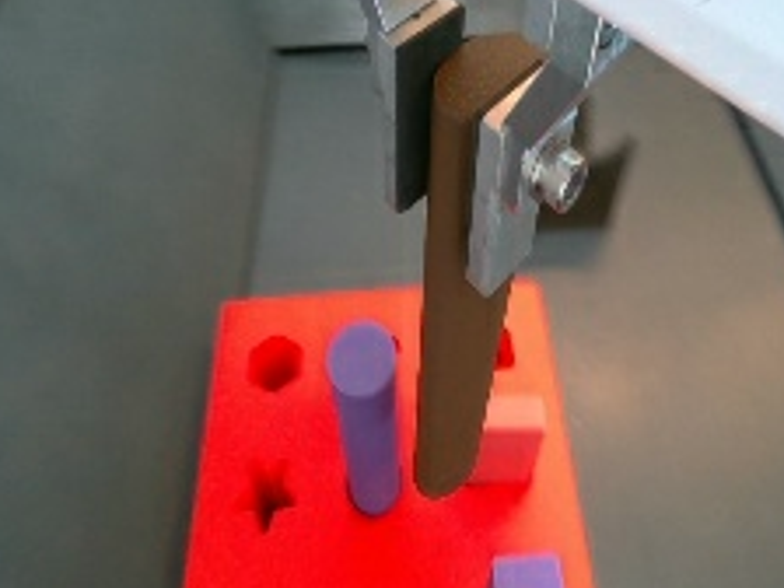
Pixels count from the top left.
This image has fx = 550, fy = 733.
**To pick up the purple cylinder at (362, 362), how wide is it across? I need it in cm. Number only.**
2.5

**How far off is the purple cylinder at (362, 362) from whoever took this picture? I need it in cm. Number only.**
25.4

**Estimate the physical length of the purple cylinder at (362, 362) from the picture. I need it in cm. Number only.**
9.9

